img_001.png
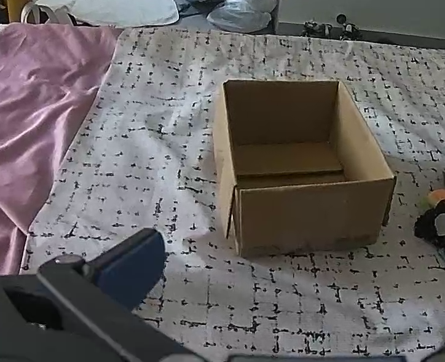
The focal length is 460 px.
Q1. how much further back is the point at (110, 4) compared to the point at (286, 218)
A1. About 1.517 m.

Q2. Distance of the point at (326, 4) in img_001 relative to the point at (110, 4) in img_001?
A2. About 0.981 m.

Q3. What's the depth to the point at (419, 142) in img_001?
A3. About 0.655 m.

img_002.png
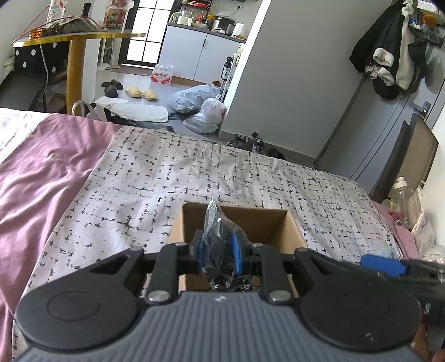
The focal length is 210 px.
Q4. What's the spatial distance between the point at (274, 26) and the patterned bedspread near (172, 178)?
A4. About 1.281 m.

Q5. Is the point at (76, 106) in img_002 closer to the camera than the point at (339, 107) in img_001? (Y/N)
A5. N.

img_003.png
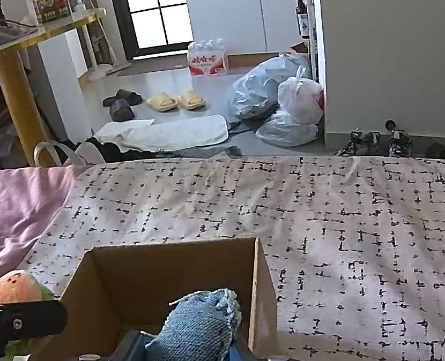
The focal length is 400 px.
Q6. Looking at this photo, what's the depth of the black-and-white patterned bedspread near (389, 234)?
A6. About 0.462 m.

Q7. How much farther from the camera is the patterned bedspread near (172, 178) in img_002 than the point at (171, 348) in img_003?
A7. 0.310 m.

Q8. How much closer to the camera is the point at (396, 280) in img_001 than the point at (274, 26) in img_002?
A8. 0.565 m.

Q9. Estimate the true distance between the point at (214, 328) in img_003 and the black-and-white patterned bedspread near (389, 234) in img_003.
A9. About 0.392 m.

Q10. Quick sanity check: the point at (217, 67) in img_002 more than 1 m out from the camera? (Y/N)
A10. Y.

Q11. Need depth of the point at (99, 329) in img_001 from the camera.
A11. About 0.076 m.

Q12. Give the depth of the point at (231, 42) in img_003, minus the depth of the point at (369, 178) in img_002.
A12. 1.504 m.

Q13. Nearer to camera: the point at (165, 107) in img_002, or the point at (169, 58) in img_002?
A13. The point at (165, 107) in img_002.

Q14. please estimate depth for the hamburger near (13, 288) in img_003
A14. About 0.199 m.

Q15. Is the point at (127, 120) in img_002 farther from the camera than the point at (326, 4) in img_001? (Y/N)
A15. N.

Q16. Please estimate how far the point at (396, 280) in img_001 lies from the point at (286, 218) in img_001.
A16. About 0.146 m.

